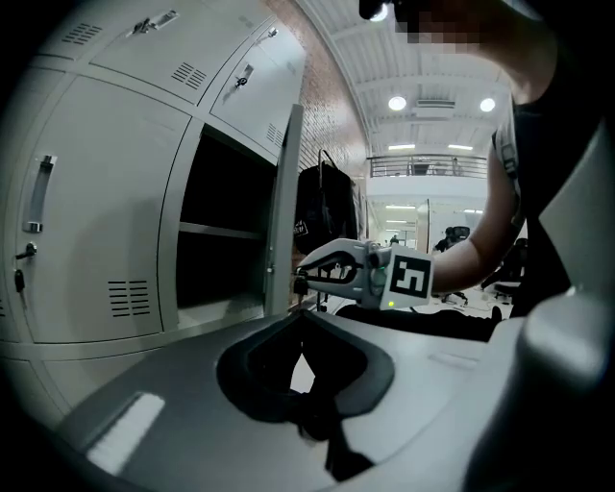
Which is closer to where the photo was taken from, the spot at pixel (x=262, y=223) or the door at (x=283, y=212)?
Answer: the door at (x=283, y=212)
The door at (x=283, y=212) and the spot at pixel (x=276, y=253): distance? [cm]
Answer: 8.9 cm
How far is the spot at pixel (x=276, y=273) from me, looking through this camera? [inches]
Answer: 12.2 in
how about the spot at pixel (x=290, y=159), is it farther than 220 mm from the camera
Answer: yes
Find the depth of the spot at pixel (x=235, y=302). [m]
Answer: 0.373 m
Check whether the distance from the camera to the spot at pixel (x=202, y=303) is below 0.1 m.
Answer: no
